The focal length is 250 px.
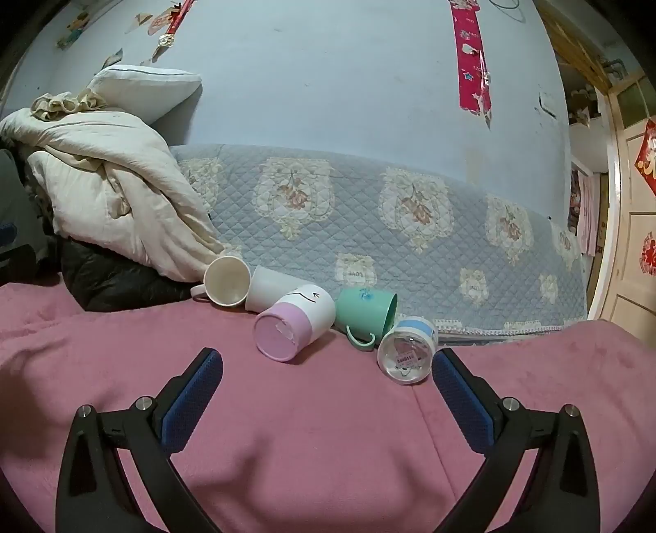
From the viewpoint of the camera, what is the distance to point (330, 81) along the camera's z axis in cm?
57.4

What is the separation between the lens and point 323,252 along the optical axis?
0.541 m

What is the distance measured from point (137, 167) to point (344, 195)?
1.415ft

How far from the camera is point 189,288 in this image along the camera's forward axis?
39.3cm

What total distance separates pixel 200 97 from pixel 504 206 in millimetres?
980

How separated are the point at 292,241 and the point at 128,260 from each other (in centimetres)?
34.2

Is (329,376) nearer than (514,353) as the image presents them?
Yes

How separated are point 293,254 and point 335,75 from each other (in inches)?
21.83

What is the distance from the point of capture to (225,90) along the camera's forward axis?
23.01 inches

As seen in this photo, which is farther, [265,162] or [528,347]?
[265,162]

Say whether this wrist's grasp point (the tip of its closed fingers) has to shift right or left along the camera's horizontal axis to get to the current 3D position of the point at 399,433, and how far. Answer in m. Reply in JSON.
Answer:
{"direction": "right", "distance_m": 0.072}

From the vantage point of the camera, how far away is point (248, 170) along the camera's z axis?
0.556 metres

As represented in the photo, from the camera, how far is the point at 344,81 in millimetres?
572

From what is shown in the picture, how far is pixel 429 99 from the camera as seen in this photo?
1.867 ft

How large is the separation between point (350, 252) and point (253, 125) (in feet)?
1.544

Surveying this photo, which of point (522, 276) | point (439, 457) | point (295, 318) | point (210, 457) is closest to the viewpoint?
point (210, 457)

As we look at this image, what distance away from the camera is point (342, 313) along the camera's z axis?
398 mm

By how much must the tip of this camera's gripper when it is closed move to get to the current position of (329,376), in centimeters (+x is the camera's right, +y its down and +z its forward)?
(0.0, 8.3, 15.7)

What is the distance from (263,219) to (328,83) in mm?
456

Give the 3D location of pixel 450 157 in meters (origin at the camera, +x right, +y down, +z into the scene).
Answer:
(0.351, -0.342, 0.604)

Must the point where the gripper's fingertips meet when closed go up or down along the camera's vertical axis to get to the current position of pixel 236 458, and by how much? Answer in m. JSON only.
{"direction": "down", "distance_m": 0.098}

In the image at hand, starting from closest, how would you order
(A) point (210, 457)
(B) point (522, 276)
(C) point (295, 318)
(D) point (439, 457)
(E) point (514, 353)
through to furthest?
(A) point (210, 457) < (D) point (439, 457) < (C) point (295, 318) < (E) point (514, 353) < (B) point (522, 276)

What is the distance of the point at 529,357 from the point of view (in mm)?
355

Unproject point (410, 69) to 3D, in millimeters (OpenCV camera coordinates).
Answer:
(252, -633, 548)

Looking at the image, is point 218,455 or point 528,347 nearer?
point 218,455

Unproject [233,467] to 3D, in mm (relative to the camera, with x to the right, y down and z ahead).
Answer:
(-67, 136, 132)

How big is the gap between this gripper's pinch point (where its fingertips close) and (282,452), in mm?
112
